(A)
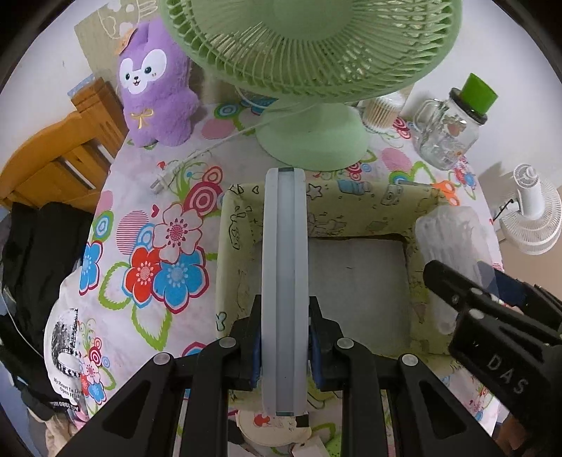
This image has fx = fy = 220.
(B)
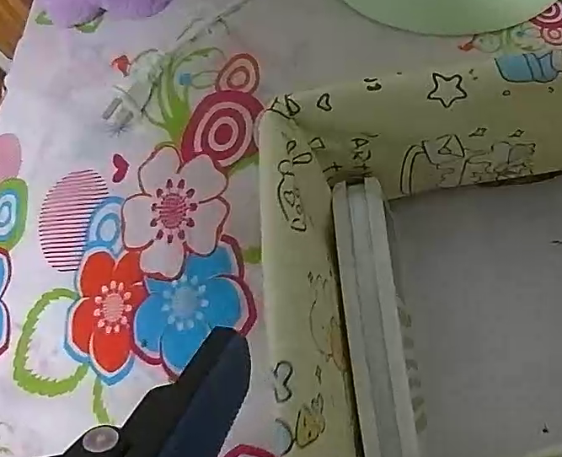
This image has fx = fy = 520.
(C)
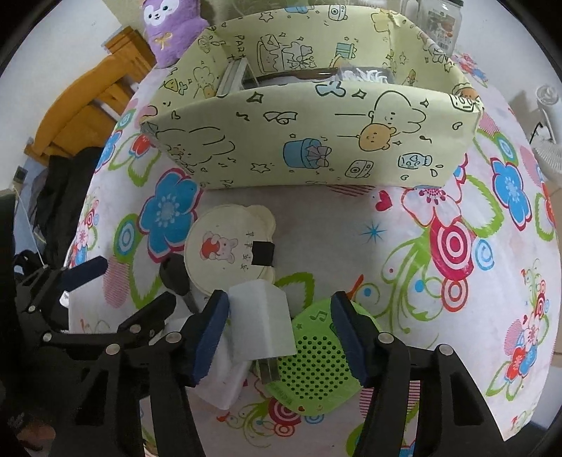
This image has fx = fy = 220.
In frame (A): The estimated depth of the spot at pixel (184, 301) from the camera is 21.2 cm.
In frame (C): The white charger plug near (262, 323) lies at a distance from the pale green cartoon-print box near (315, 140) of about 10.0 cm.
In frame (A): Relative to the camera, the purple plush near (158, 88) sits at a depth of 19.4 cm.
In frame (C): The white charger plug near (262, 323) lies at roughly 10.7 cm from the camera.
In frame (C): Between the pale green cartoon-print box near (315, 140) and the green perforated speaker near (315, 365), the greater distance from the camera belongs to the green perforated speaker.
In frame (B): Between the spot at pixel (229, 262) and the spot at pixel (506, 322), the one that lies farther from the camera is the spot at pixel (229, 262).
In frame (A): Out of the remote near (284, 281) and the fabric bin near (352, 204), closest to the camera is the remote.
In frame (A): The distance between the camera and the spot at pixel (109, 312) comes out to 20.0 cm.
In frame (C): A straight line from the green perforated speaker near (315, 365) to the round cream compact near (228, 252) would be 10.3 cm long.
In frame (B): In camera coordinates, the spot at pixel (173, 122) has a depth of 30.7 cm.
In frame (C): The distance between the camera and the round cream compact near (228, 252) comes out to 15.8 cm.
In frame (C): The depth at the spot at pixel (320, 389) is 12.4 cm.
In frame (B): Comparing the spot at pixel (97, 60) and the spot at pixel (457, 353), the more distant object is the spot at pixel (97, 60).
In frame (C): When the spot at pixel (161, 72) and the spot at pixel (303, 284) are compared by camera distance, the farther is the spot at pixel (161, 72).
